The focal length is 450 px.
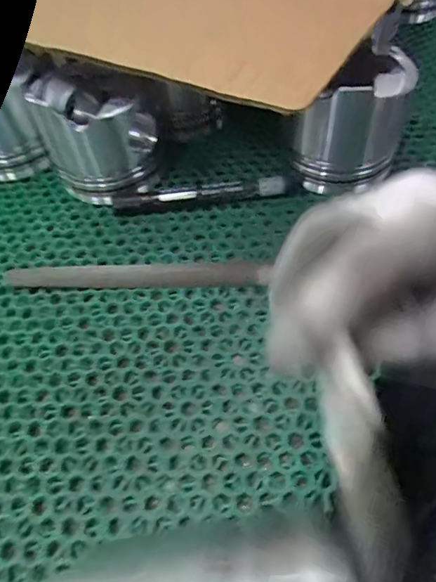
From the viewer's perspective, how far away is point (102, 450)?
0.825 ft

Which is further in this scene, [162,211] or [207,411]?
[162,211]

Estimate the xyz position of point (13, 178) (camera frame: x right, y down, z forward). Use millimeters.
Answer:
(-185, -101, 406)

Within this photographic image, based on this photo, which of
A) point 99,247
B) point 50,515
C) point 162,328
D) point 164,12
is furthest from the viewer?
point 164,12

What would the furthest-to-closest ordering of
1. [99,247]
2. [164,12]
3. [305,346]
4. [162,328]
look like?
[164,12]
[99,247]
[162,328]
[305,346]

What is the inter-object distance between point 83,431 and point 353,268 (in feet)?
0.64

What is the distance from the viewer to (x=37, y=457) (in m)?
0.25

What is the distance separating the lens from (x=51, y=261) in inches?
13.06

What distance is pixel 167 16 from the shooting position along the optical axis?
1.556ft

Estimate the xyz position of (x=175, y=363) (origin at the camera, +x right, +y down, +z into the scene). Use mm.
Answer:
(-27, 46, 281)

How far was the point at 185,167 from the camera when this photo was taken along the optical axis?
390 mm

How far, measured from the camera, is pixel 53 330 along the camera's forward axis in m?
0.30

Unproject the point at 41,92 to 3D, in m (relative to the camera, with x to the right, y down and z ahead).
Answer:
(-0.132, -0.149, 0.336)

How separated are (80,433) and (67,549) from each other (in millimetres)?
59

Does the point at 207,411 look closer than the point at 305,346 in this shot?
No

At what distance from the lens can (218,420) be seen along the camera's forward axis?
25.7 centimetres

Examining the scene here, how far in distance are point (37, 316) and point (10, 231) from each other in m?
0.09

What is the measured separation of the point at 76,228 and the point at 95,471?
189 mm

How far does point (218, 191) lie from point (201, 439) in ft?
0.62

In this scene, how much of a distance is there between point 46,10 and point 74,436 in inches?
19.06

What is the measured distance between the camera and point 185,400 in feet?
0.87

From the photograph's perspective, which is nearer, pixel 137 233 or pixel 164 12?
pixel 137 233

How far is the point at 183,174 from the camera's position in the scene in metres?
0.38
